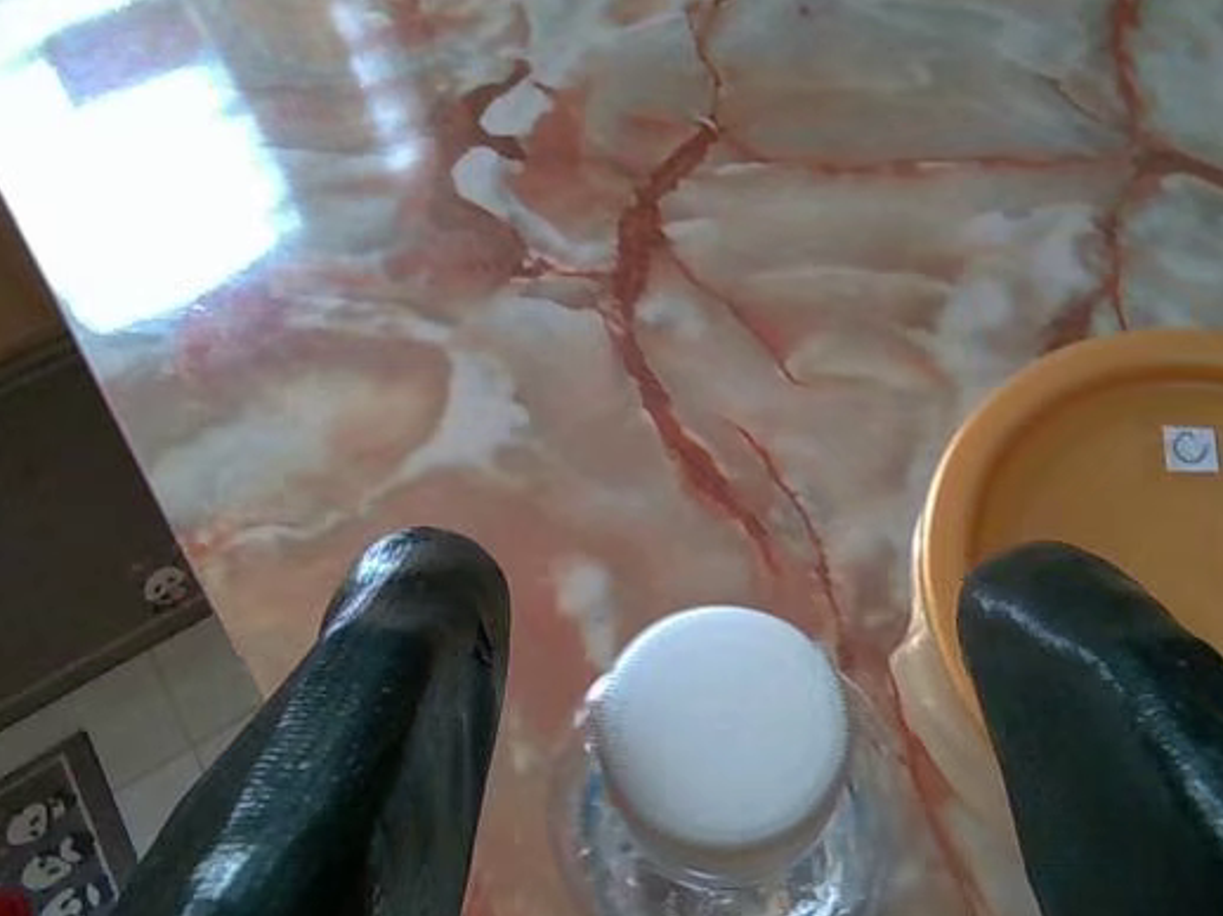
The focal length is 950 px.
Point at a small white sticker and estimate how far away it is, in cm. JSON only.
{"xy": [1188, 442], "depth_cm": 21.0}
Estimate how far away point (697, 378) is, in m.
0.282
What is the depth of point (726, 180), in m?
0.320
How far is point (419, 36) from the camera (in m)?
0.361
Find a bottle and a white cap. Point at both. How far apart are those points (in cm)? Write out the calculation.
Bottle: pixel (721, 813), depth ≈ 9.3 cm
White cap: pixel (721, 730), depth ≈ 9.6 cm
Offset in the image plane ≈ 0.7 cm
Depth offset = 9.6 − 9.3 = 0.3 cm
Distance = √(offset in the image plane² + depth offset²) = √(0.7² + 0.3²) = 0.8 cm
